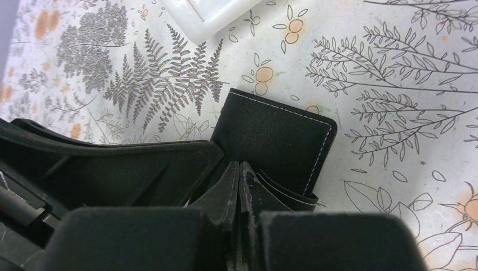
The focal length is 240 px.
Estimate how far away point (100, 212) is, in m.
0.03
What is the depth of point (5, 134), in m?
0.10
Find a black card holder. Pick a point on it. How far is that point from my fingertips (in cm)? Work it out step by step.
Where the fingertips would meet: at (240, 168), depth ~ 14.9 cm
Black card holder: at (271, 135), depth ~ 14.7 cm
Forward = object depth - fingertip depth = 14.7 - 14.9 = -0.2 cm
Right of the fingertips ~ 1.9 cm
Down from the fingertips ~ -2.0 cm
Total distance = sqrt(forward**2 + right**2 + down**2) = sqrt((-0.2)**2 + 1.9**2 + (-2.0)**2) = 2.8 cm
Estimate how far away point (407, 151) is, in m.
0.12
